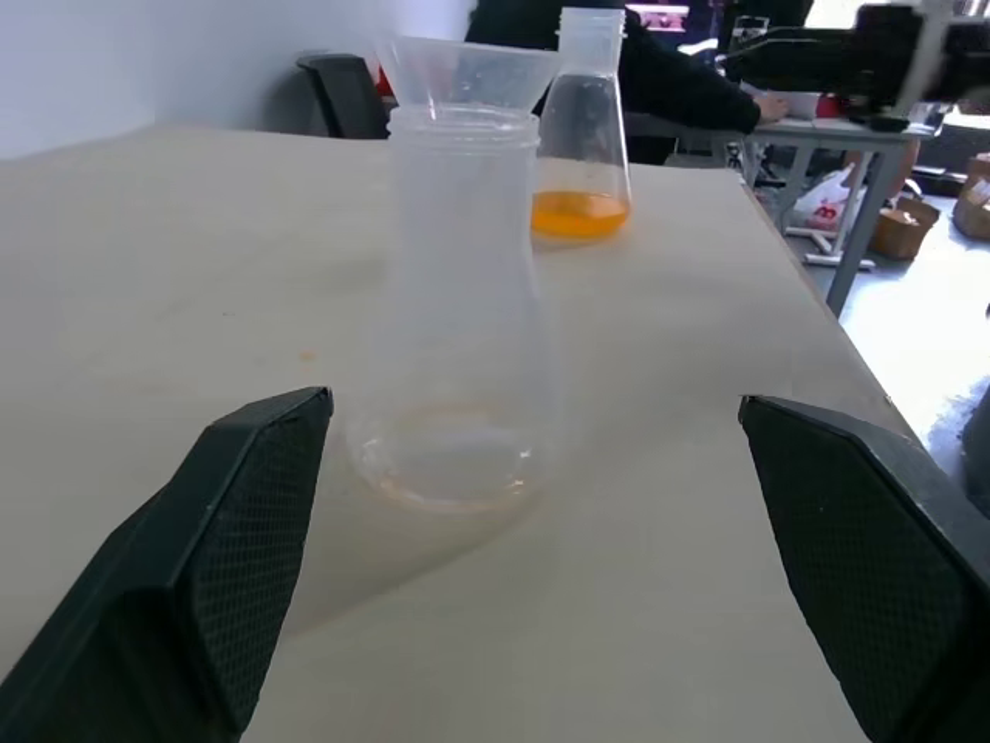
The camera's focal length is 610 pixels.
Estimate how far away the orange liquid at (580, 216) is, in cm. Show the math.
Physical size ~ 3.4 cm
Endpoints: (580, 192), (580, 239)
Size in pixels = 239 - 192 = 47 px
Distance = focal length * physical size / size in pixels = 610 * 3.4 / 47 = 44.1 cm
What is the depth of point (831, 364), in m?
0.321
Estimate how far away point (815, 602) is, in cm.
7.9
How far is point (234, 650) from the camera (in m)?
0.065
